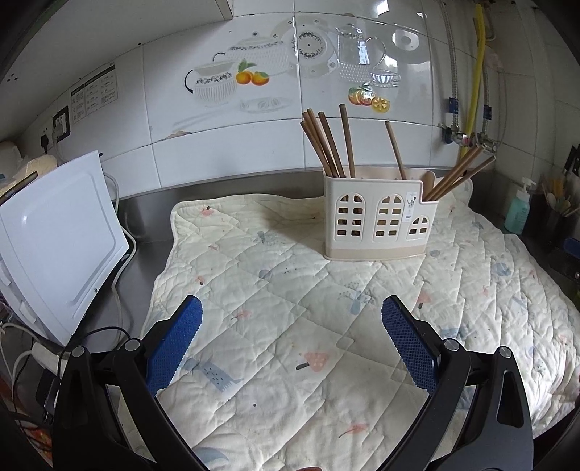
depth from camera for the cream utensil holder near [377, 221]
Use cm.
~32.3 cm
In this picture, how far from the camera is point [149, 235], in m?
~0.478 m
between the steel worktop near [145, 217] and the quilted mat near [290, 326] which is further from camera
The steel worktop
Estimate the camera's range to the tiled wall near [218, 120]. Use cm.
~39.0 cm
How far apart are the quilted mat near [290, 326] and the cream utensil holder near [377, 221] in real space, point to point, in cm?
~19.8 cm
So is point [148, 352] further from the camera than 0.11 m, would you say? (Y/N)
N
